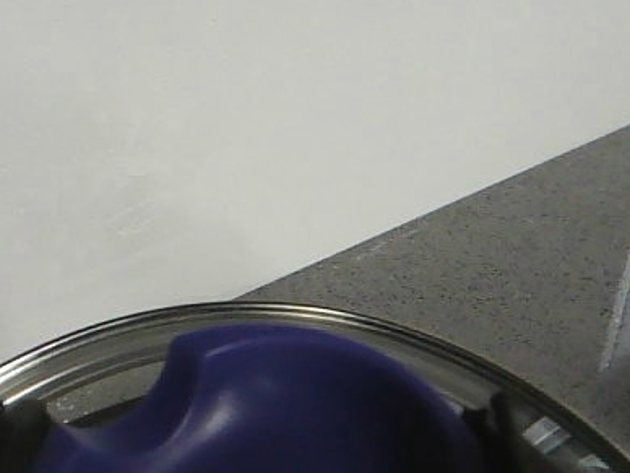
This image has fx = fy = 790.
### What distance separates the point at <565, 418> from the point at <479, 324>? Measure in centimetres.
My estimate is 28.6 cm.

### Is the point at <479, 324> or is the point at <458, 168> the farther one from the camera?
It's the point at <458, 168>.

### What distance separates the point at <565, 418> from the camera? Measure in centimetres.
It's roughly 17.8 cm from the lens.

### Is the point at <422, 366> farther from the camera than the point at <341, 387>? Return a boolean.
True

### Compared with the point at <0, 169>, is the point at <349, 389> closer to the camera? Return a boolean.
True

